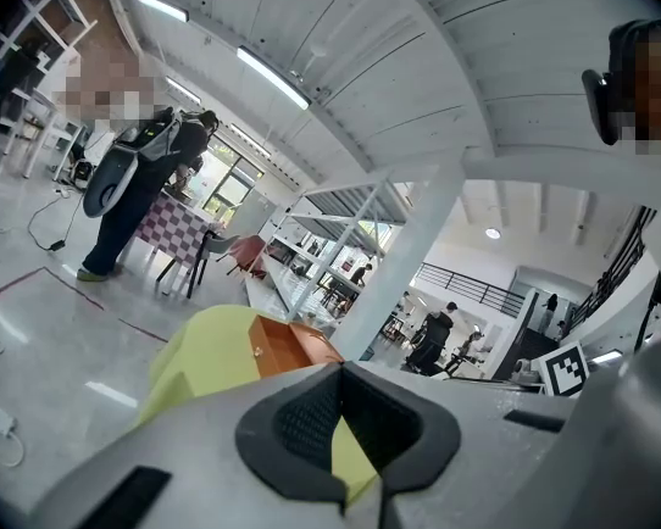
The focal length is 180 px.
Locate a white column and estimate the distance from the camera (metres).
=> column 403, row 268, 1.53 metres
Judge whether the spot at pixel column 264, row 319 lies more than 0.8 metres away from the camera.
=> No.
Locate any box and estimate the distance from the camera (metres).
=> column 288, row 346, 0.52 metres
In three-dimensional space, how far apart are the spot at pixel column 303, row 345 and the spot at pixel column 225, row 265?
=> 3.41 metres.
